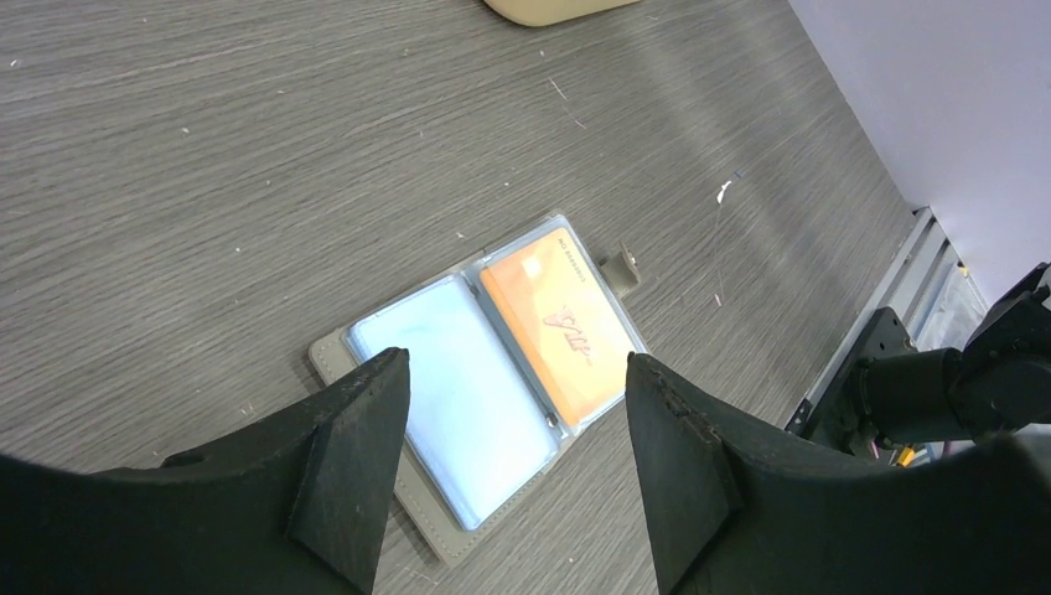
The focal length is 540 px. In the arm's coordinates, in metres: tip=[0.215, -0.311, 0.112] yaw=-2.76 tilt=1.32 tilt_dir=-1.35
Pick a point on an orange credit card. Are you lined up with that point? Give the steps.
Orange credit card: at (542, 285)
Spot straight below the gripper: (402, 419)
Offset right in the picture ≈ 0.057 m
Offset up in the picture ≈ 0.066 m
Picture right, in the arm's axes = (cos(yaw), sin(yaw)) = (cos(-2.76), sin(-2.76)) = (-0.928, -0.372)
Picture up, in the arm's axes = (-sin(yaw), cos(yaw)) = (0.372, -0.928)
Move = offset right · picture right + offset up · picture up = 0.057 · (-0.928, -0.372) + 0.066 · (0.372, -0.928) = (-0.028, -0.082) m
New position = tip + move = (0.215, -0.311) + (-0.028, -0.082) = (0.187, -0.393) m
Length of the move = √((-0.028)² + (-0.082)²) = 0.087 m
Lined up (within 0.02 m)? 0.087 ≥ 0.02, so no
